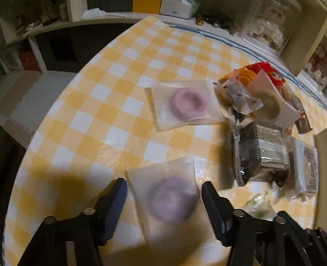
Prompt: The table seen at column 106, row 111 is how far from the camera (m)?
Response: The camera is 0.170 m from the table seen at column 106, row 111.

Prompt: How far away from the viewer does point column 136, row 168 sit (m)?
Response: It's about 0.149 m away.

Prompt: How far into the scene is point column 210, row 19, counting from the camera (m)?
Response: The camera is 0.368 m from point column 210, row 19.

